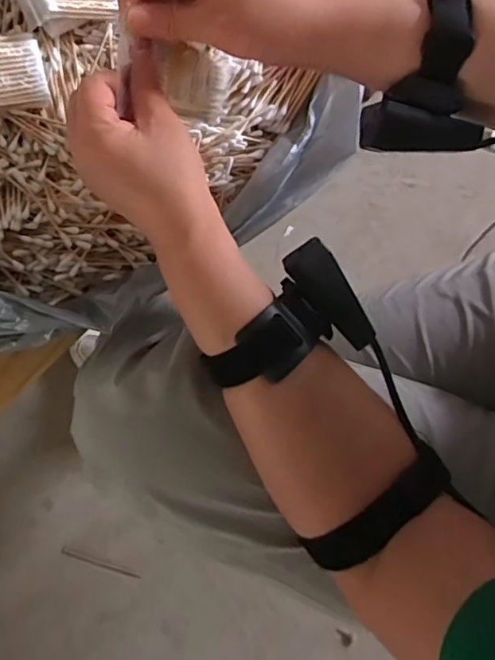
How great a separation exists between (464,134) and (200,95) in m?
0.177

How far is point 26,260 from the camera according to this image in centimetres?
40.6

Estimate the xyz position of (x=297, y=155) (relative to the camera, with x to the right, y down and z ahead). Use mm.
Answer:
(40, -145, 439)

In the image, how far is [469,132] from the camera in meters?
0.348

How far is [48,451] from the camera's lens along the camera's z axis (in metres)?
0.932

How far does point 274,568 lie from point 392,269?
0.756m

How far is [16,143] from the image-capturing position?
1.293ft

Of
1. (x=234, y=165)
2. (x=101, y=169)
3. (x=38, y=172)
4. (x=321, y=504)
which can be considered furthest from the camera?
(x=234, y=165)

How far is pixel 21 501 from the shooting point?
36.91 inches

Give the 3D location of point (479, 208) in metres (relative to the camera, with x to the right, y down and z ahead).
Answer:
(0.429, -0.238, 1.058)

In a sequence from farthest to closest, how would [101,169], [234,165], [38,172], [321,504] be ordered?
[234,165], [38,172], [321,504], [101,169]

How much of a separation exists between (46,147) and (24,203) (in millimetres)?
47

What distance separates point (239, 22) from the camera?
0.295 meters

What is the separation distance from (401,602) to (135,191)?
10.32 inches

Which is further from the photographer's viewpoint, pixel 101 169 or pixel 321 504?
pixel 321 504

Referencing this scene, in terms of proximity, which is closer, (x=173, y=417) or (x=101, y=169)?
(x=101, y=169)

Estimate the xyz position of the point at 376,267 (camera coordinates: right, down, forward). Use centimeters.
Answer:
(23.4, -12.6, 105.0)

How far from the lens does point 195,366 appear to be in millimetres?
368

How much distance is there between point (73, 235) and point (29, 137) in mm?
88

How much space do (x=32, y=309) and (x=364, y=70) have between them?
269 millimetres

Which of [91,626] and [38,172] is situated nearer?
[38,172]

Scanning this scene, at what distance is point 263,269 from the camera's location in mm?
979

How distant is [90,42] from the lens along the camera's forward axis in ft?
1.337
